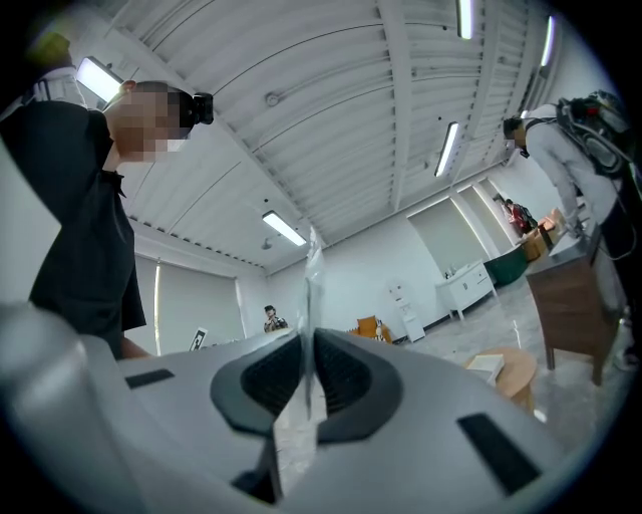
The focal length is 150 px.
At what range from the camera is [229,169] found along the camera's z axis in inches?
61.52

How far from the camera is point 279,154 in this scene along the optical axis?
1641 mm

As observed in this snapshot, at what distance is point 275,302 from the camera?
13.502 ft

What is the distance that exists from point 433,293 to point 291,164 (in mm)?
3771

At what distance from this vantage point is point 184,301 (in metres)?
2.115

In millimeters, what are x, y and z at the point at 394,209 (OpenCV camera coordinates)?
(2051, -1157, 3366)

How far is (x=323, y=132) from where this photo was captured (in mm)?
1539

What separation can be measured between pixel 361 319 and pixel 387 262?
1477 millimetres

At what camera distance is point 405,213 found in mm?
3539

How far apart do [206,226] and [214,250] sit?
0.797 m

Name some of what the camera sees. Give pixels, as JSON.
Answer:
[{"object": "thin clear plastic film", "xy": [312, 272]}]

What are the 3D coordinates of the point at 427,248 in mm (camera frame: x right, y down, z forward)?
(2819, -187, 3136)

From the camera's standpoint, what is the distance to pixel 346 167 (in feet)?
7.011

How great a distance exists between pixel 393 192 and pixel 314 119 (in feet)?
7.761

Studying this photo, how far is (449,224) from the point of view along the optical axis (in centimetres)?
307.1

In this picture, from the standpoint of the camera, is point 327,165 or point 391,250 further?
point 391,250

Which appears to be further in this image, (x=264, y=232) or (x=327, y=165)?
(x=264, y=232)

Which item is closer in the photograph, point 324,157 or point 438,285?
point 324,157
